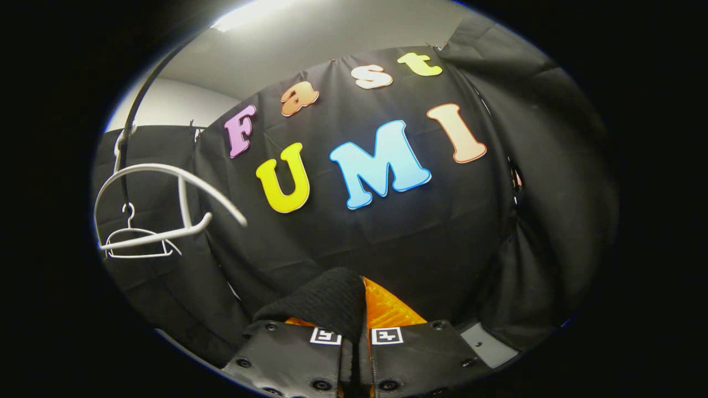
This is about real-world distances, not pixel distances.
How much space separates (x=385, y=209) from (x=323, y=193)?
263mm

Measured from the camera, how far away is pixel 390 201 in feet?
2.114

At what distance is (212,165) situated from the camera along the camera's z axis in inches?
31.56

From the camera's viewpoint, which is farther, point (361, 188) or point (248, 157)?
point (248, 157)

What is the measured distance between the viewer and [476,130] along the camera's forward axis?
54.8 centimetres

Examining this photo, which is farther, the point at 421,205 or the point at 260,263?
the point at 260,263

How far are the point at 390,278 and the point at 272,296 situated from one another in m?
0.597

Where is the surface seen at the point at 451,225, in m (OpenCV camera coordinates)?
(0.358, 0.095, 0.590)

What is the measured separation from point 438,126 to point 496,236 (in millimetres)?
574

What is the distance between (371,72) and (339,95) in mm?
234

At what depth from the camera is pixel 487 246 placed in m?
0.568

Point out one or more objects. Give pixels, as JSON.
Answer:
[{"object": "garment", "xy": [326, 301]}]

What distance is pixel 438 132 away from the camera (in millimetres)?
586

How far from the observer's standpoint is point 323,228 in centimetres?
71.3

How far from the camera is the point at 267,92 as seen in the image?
2.632 feet

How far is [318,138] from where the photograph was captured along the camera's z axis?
0.736 meters

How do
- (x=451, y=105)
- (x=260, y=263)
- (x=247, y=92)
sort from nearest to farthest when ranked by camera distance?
1. (x=451, y=105)
2. (x=260, y=263)
3. (x=247, y=92)

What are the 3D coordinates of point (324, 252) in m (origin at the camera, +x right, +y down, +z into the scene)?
(-0.130, 0.233, 0.709)
